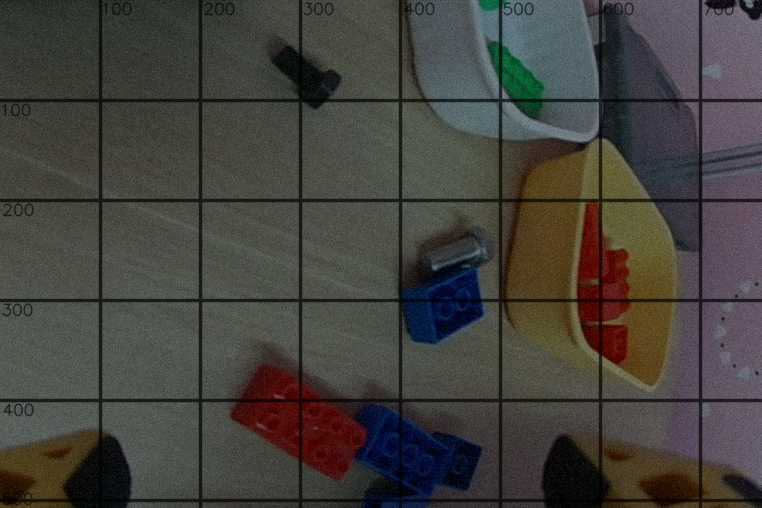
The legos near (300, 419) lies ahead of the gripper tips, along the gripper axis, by 10.3 centimeters.
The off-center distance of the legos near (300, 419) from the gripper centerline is 1.6 centimeters to the left.
